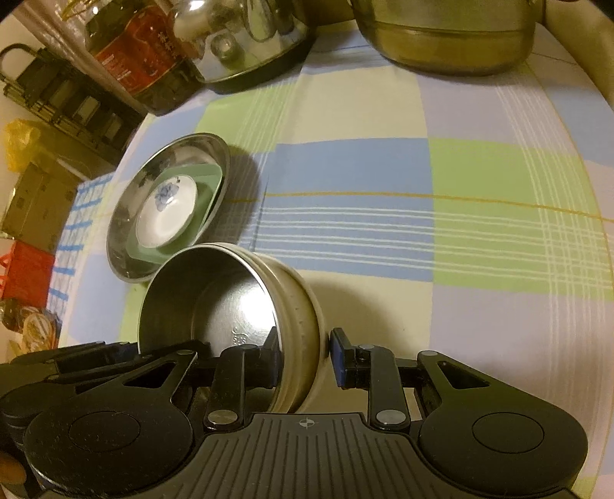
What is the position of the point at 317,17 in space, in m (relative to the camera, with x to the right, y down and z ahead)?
(0.025, -0.469, 0.400)

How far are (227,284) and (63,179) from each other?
182.5 cm

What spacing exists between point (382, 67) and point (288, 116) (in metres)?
0.148

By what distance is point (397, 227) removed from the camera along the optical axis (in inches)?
8.94

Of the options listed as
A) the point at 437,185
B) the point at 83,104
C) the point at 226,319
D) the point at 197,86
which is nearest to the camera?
the point at 226,319

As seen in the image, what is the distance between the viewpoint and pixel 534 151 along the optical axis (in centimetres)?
19.7

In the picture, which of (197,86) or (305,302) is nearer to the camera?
(305,302)

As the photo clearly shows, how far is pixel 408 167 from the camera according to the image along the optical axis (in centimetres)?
24.4

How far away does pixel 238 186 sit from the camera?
31.8 centimetres

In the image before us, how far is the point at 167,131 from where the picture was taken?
1.476ft

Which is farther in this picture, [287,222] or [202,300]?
[287,222]

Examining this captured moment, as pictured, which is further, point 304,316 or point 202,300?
point 202,300

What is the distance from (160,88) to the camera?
42.5 centimetres

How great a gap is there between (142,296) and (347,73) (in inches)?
15.58

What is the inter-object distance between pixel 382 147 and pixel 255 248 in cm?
16.0

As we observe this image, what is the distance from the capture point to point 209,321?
0.171 metres

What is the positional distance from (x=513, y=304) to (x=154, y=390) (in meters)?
0.221

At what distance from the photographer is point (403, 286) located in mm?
208

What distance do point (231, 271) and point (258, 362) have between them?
0.262ft

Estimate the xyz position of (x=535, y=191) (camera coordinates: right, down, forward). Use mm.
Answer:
(204, -63, 187)

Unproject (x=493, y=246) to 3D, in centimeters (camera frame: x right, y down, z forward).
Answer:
(14.8, -1.3, 18.9)

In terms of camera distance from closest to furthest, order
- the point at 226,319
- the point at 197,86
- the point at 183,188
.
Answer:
1. the point at 226,319
2. the point at 183,188
3. the point at 197,86

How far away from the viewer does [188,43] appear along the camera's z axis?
1.108 feet
